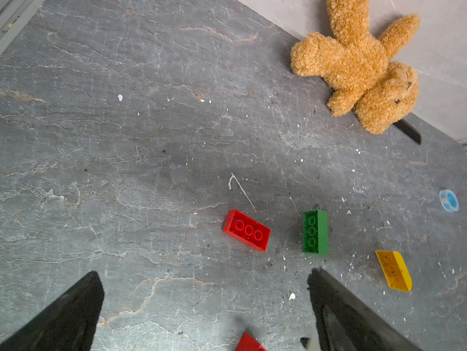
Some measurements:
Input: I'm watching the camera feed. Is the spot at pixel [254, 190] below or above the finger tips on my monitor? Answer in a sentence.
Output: In the picture, the spot at pixel [254, 190] is above the finger tips.
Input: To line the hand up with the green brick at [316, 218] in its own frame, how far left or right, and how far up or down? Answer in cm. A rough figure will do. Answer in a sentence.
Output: It's 18 cm to the right and 14 cm down in the gripper's frame.
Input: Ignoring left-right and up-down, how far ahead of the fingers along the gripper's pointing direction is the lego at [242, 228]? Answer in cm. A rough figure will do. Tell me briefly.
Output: Close to 17 cm.
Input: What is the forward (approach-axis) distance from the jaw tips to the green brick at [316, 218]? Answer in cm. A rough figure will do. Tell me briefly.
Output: Approx. 21 cm.
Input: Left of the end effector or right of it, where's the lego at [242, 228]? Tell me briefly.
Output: Hmm, right.
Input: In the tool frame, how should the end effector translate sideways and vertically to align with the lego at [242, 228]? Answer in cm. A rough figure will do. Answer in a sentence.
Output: To line the gripper up with the lego at [242, 228] in its own frame, it should move 5 cm to the right and 12 cm down.
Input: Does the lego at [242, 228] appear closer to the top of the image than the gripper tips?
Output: Yes.
